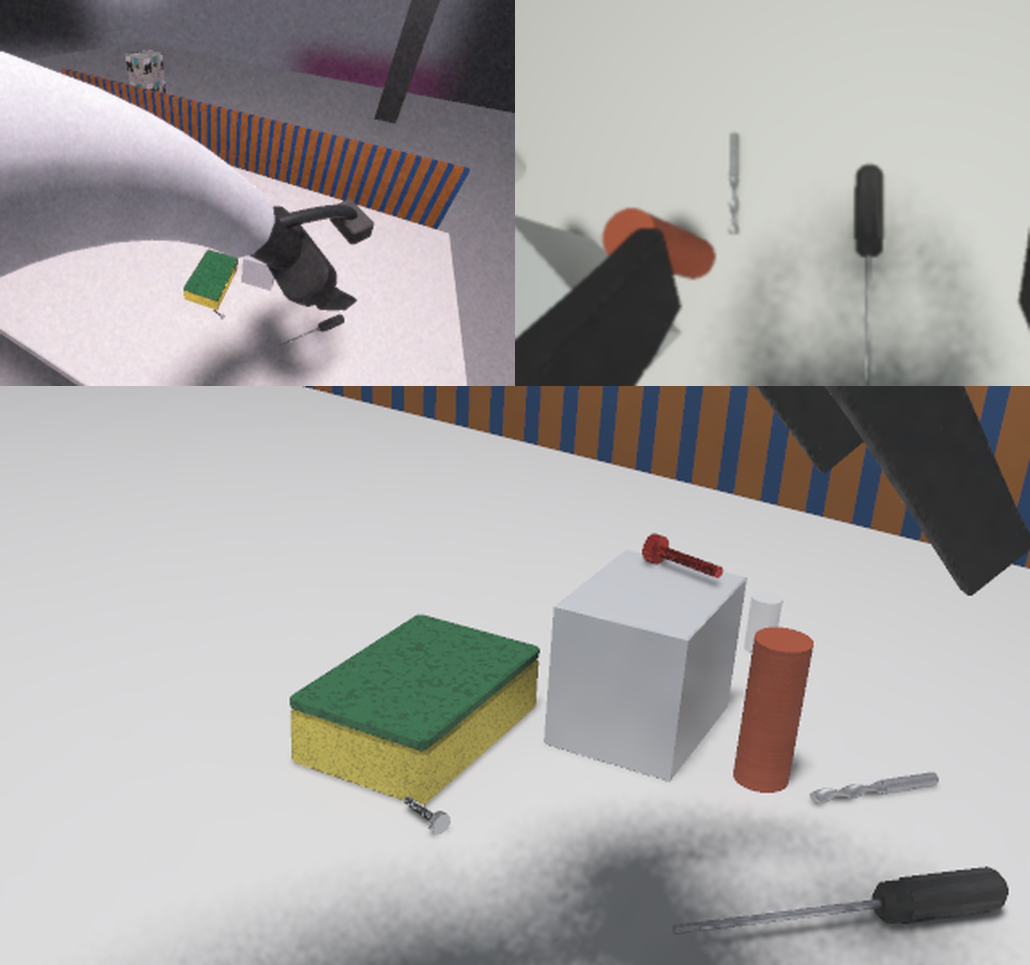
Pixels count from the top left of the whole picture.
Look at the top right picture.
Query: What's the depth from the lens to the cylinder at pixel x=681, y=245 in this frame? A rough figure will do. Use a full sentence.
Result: The cylinder at pixel x=681, y=245 has a depth from the camera of 27 cm.
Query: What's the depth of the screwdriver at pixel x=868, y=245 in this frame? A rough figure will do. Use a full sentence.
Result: The screwdriver at pixel x=868, y=245 has a depth from the camera of 27 cm.
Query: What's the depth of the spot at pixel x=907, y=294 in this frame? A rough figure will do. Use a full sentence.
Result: The spot at pixel x=907, y=294 has a depth from the camera of 27 cm.
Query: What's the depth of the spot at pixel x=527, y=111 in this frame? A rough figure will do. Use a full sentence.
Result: The spot at pixel x=527, y=111 has a depth from the camera of 39 cm.
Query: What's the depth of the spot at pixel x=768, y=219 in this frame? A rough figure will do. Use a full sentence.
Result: The spot at pixel x=768, y=219 has a depth from the camera of 31 cm.
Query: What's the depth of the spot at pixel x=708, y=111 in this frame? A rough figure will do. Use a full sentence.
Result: The spot at pixel x=708, y=111 has a depth from the camera of 35 cm.
